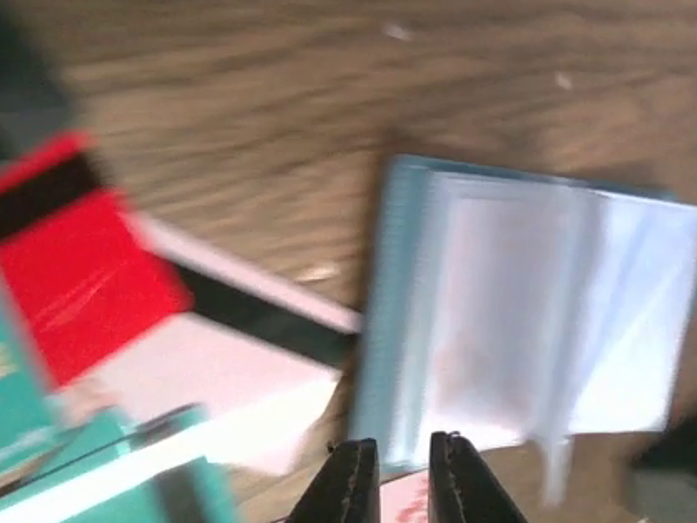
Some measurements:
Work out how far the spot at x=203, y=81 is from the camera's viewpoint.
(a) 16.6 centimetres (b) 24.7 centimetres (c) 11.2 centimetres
(a)
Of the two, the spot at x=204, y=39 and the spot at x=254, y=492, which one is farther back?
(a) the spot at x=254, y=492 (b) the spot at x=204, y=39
(a)
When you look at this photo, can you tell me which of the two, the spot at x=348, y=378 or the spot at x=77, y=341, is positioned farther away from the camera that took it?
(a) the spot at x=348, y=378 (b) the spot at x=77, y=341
(a)
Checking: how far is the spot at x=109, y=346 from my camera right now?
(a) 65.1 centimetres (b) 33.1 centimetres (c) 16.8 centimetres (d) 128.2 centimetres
(c)
